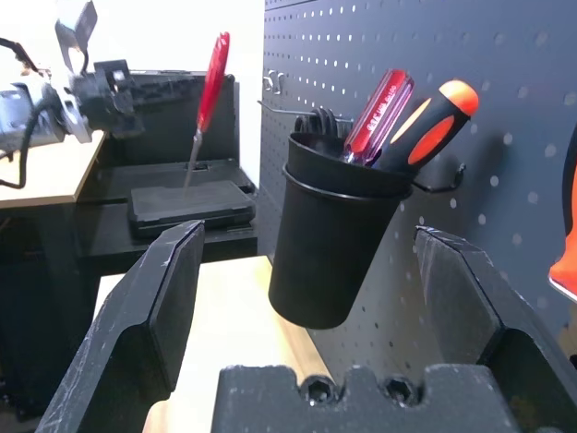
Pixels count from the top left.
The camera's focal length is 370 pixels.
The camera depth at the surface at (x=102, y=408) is 69 mm.
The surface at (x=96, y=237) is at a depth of 914 mm.
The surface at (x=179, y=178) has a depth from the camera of 1357 mm.
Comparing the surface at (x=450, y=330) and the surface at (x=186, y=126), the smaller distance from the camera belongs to the surface at (x=450, y=330).
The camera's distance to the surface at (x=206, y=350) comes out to 483 mm.
